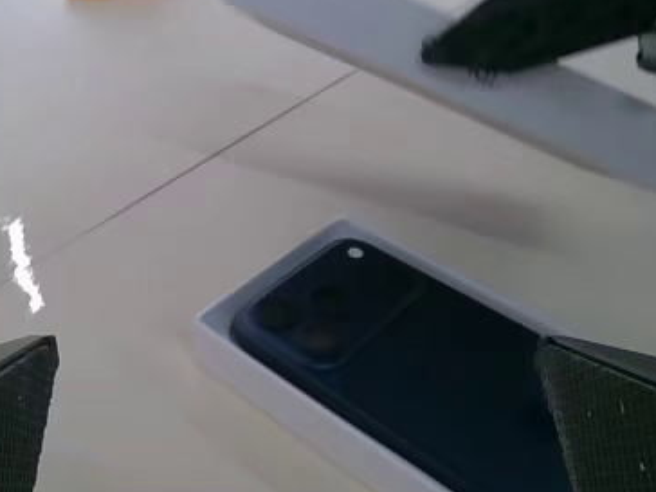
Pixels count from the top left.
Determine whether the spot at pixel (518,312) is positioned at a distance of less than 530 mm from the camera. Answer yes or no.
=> Yes
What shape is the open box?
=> The open box is rectangular.
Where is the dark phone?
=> The dark phone is in the open white box.
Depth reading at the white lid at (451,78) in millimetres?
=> 276 mm
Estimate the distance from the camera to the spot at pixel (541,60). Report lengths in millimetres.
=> 257 mm
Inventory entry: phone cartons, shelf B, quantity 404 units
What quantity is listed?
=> The listed quantity is 404 units.
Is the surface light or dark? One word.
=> Light
